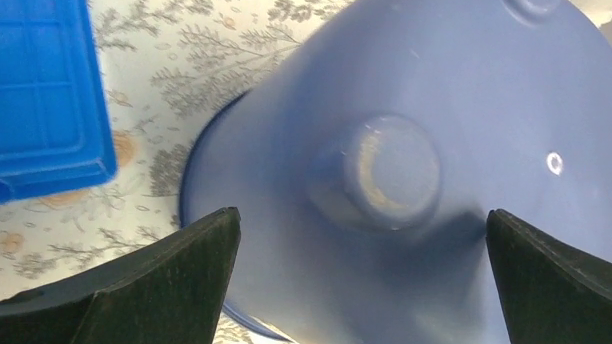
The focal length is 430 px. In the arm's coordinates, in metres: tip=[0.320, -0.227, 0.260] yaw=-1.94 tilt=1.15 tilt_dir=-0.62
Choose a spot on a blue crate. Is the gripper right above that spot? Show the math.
Blue crate: at (27, 134)
Spot straight below the gripper: (364, 215)
Gap right in the image ≈ -0.130 m
Gap up in the image ≈ 0.054 m
Image right, in the arm's axes = (cos(yaw), sin(yaw)) = (cos(-1.94), sin(-1.94)) = (-0.361, -0.933)
Image up, in the arm's axes = (-sin(yaw), cos(yaw)) = (0.933, -0.361)
Move = gap right * image right + gap up * image up = -0.130 * (-0.361, -0.933) + 0.054 * (0.933, -0.361) = (0.097, 0.102) m
New position = tip + move = (0.320, -0.227) + (0.097, 0.102) = (0.417, -0.125) m
Length of the move = sqrt(0.097^2 + 0.102^2) = 0.141 m
Lined up (within 0.02 m)? 0.141 >= 0.02, so no
